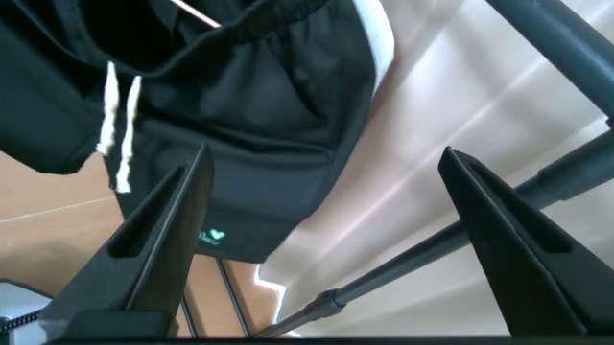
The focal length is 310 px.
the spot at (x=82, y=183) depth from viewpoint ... 112.6 centimeters.
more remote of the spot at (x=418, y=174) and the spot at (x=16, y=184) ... The spot at (x=16, y=184).
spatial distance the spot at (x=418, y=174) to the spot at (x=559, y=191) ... 34.0 centimeters.
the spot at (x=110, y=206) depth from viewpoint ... 112.2 centimeters.
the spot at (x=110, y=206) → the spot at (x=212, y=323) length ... 55.8 centimeters.
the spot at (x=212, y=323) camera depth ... 107.4 centimeters.
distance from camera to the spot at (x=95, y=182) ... 114.5 centimeters.
